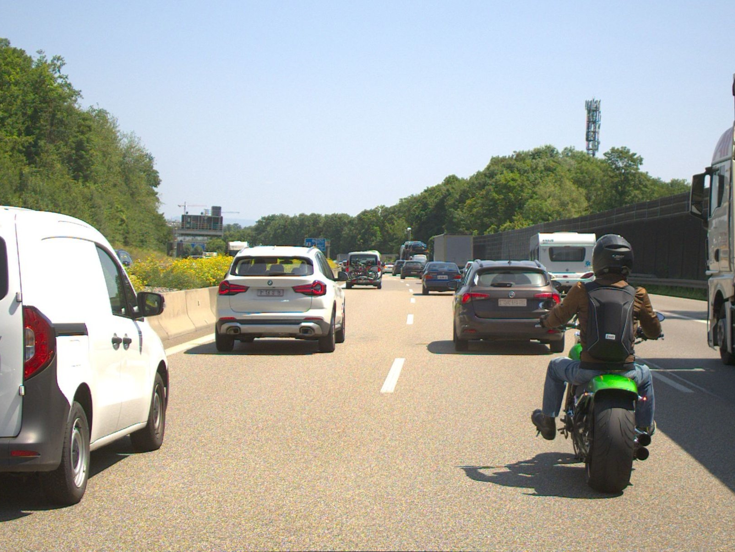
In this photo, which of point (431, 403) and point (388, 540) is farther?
point (431, 403)

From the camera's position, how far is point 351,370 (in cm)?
2095

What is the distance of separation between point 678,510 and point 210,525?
286cm

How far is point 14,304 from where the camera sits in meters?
8.38

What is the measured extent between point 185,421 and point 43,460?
6.19 metres

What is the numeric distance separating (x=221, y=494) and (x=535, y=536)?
92.4 inches

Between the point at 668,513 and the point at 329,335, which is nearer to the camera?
the point at 668,513

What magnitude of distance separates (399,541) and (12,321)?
2.36 metres

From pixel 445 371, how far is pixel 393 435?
7510mm

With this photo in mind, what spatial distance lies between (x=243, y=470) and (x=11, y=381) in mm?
3317

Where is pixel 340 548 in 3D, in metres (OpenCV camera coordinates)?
(-0.14, 1.42, 8.30)

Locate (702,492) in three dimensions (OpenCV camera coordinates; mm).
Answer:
(2222, 1428, 10471)

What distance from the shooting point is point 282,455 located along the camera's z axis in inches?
477

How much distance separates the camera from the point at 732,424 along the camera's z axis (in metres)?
14.8

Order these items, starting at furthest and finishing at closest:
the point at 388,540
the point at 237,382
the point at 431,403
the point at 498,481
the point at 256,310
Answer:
the point at 256,310 > the point at 237,382 > the point at 431,403 > the point at 498,481 > the point at 388,540

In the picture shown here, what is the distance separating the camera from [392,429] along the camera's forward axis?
13986 mm

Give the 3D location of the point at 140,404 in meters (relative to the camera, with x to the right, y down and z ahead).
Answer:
(-1.59, 0.89, 11.03)

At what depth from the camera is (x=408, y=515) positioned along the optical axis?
9.39m

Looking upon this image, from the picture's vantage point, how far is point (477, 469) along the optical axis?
11.4m

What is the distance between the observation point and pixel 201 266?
3835 cm

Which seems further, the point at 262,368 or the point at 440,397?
the point at 262,368

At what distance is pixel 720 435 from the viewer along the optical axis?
1376 centimetres

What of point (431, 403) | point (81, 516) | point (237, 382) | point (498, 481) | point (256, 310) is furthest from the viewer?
point (256, 310)
